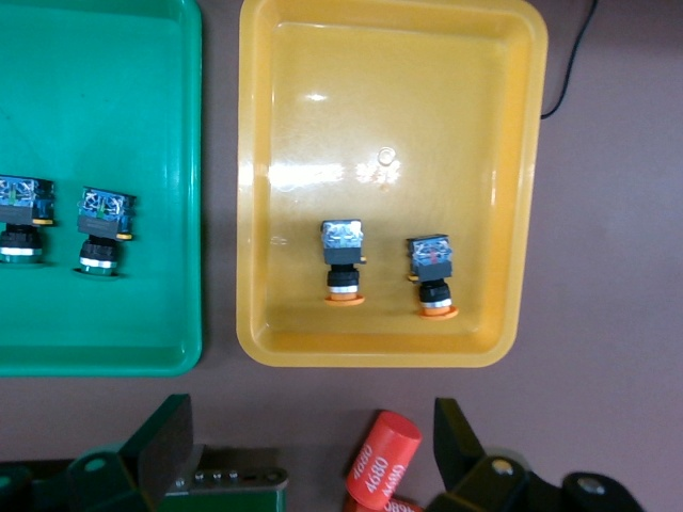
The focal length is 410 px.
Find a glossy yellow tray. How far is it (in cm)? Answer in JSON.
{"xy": [390, 112], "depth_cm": 38.2}
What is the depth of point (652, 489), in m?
0.469
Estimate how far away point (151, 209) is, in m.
0.373
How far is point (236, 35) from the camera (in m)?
0.360
